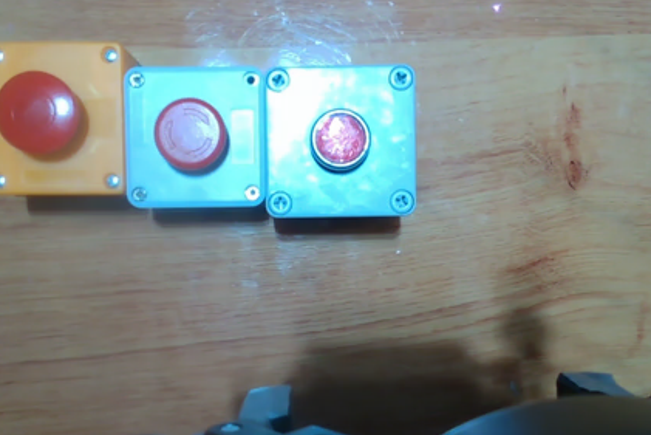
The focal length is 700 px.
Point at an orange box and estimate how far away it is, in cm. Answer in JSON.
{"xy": [62, 127], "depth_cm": 34.4}
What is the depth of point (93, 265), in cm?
43.0
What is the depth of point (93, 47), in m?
0.362
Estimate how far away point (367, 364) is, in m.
0.430
